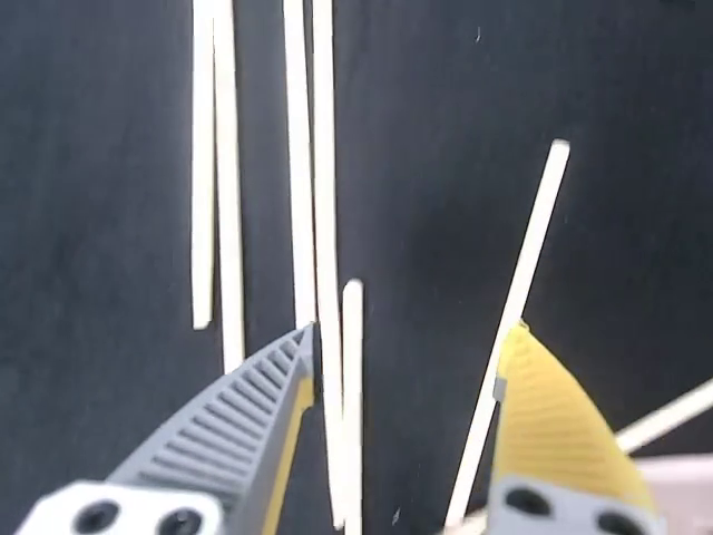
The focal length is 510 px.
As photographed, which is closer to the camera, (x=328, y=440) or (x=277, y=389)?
(x=277, y=389)

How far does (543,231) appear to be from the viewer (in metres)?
0.16

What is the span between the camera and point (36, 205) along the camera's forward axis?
165mm

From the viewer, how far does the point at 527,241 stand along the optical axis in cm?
16.5

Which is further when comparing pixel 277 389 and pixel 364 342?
pixel 364 342

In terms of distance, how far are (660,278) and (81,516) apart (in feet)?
0.57

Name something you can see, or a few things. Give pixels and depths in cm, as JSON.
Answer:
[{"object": "loose chopsticks", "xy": [324, 223], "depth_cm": 16.4}]

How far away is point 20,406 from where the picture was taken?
175 millimetres

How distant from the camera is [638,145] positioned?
0.527 feet

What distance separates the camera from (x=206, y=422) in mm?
94

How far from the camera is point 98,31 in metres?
0.16

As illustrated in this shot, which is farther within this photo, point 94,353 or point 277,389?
point 94,353

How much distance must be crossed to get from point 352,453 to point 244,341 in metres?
0.05

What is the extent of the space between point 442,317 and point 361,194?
0.05 metres

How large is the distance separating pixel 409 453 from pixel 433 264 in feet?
0.22

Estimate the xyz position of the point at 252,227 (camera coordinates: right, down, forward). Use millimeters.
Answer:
(-30, -11, 166)

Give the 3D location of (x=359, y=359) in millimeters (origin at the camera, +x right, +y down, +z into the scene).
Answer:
(5, 33, 171)

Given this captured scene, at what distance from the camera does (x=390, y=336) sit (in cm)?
17.0
